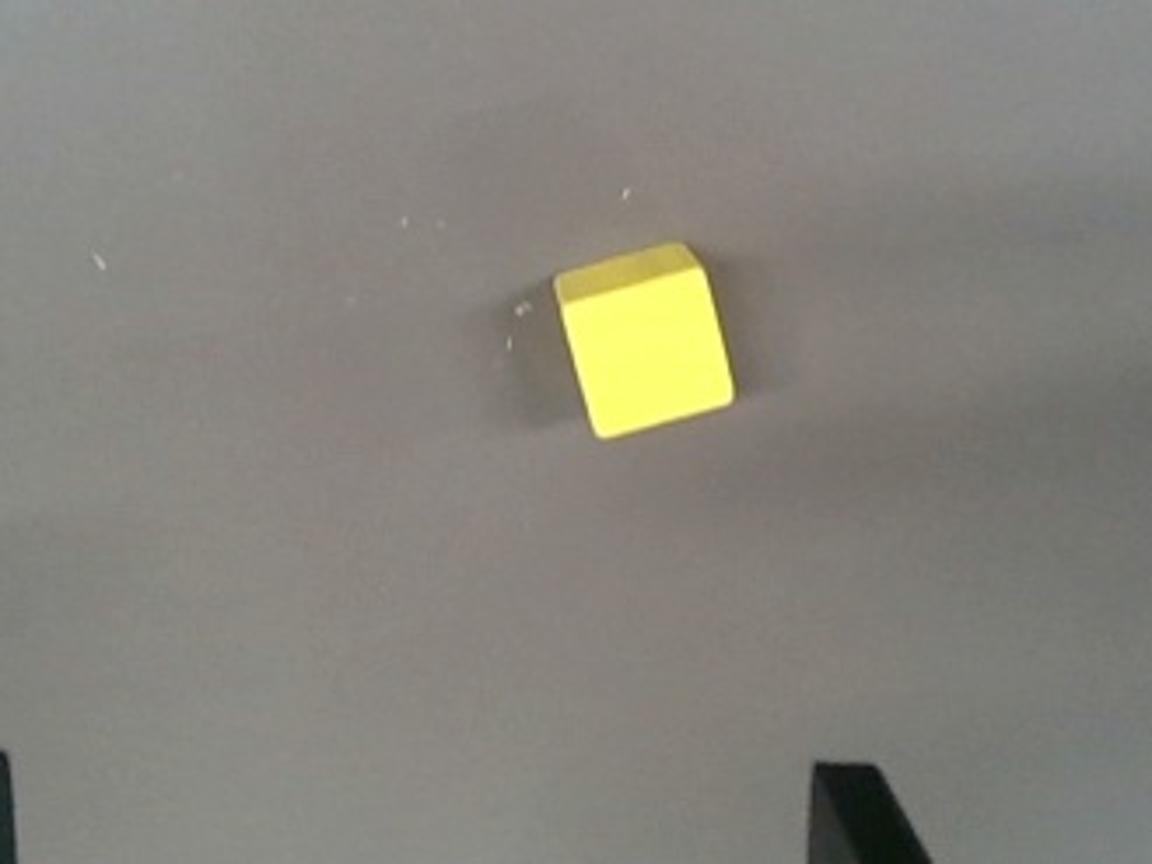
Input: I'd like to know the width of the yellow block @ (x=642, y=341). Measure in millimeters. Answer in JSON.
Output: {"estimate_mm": 50}
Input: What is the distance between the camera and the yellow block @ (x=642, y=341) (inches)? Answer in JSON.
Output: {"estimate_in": 17.7}
